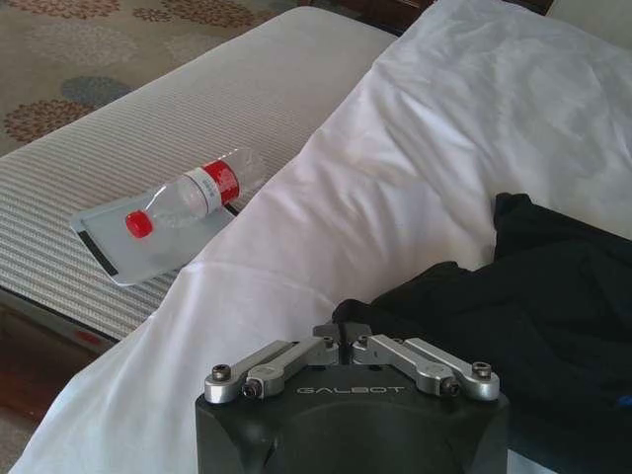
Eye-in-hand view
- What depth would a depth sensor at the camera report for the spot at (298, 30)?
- Maybe 116.4 centimetres.
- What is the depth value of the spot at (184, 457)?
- The camera is 18.1 centimetres from the spot at (184, 457).
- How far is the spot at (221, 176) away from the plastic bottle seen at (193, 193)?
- About 4.5 centimetres apart.
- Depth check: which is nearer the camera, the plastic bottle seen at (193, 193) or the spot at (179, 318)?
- The spot at (179, 318), I think.
